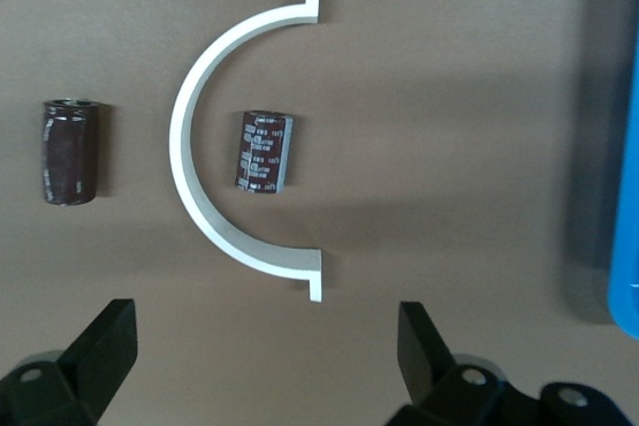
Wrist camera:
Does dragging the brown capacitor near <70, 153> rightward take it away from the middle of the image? no
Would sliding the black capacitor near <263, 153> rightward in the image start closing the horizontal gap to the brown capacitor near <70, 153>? no
